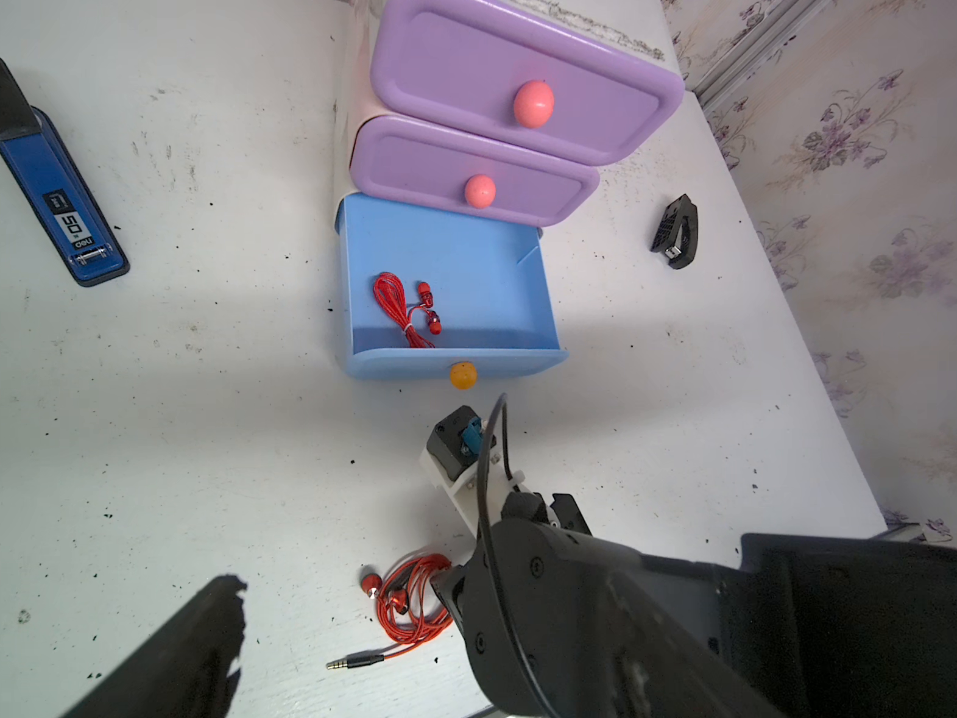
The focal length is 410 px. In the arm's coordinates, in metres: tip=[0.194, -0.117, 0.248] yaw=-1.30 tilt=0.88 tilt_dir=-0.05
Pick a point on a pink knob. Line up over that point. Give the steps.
Pink knob: pixel (533, 97)
Where the gripper would land: (310, 545)
Offset right in the picture ≈ 0.088 m
Offset up in the picture ≈ 0.234 m
Picture right, in the arm's axes = (cos(yaw), sin(yaw)) = (cos(-1.30), sin(-1.30)) = (0.267, -0.964)
Picture up, in the arm's axes = (-sin(yaw), cos(yaw)) = (0.964, 0.267)
Move = offset right · picture right + offset up · picture up = 0.088 · (0.267, -0.964) + 0.234 · (0.964, 0.267) = (0.249, -0.022) m
New position = tip + move = (0.194, -0.117) + (0.249, -0.022) = (0.443, -0.139) m
Distance to move = √(0.249² + (-0.022)²) = 0.250 m
Lined up before the move (within 0.02 m)? 0.250 ≥ 0.02, so no
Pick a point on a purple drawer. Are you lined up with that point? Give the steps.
Purple drawer: pixel (456, 52)
Where the gripper would land: (310, 545)
Offset right in the picture ≈ 0.038 m
Offset up in the picture ≈ 0.244 m
Picture right, in the arm's axes = (cos(yaw), sin(yaw)) = (cos(-1.30), sin(-1.30)) = (0.267, -0.964)
Picture up, in the arm's axes = (-sin(yaw), cos(yaw)) = (0.964, 0.267)
Move = offset right · picture right + offset up · picture up = 0.038 · (0.267, -0.964) + 0.244 · (0.964, 0.267) = (0.245, 0.029) m
New position = tip + move = (0.194, -0.117) + (0.245, 0.029) = (0.439, -0.088) m
Distance to move = √(0.245² + 0.029²) = 0.247 m
Lined up (within 0.02 m)? 0.247 ≥ 0.02, so no
